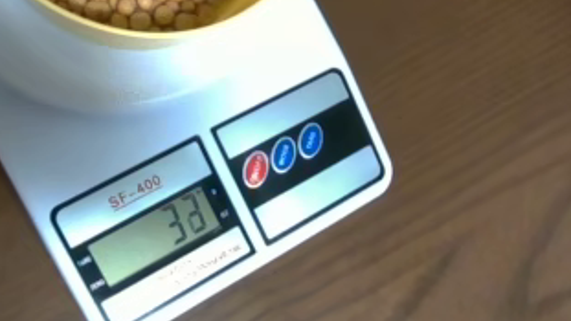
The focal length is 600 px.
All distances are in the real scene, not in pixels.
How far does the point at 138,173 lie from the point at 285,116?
0.225ft

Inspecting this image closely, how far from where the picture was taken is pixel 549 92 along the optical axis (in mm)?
344

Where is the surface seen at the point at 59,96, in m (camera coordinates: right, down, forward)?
(-0.084, -0.024, 0.216)

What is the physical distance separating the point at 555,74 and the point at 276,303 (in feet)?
0.676

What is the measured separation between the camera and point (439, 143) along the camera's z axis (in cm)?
31.2

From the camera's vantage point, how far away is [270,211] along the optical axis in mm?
255

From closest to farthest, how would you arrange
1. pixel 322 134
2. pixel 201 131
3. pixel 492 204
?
1. pixel 201 131
2. pixel 322 134
3. pixel 492 204

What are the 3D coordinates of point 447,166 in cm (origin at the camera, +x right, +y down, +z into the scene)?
(8.1, 0.3, 31.2)

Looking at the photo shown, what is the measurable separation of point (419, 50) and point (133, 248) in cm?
18.0

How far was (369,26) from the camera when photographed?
31.0 centimetres

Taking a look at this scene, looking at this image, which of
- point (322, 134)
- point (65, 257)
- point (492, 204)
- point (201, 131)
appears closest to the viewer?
point (65, 257)

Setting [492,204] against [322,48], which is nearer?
[322,48]

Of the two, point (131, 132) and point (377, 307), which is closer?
point (131, 132)

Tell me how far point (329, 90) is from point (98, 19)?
0.346 feet

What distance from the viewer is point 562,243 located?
329 millimetres

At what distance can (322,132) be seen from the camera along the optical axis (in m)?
0.267

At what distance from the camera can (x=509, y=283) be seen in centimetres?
31.3

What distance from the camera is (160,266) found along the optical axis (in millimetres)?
233

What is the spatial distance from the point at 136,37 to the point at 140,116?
0.060 meters

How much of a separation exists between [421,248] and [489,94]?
9.3 cm

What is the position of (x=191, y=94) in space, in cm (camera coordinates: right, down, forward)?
(-3.8, -2.7, 24.2)

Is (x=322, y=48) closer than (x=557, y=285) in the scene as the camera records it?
Yes

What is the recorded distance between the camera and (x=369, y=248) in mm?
288
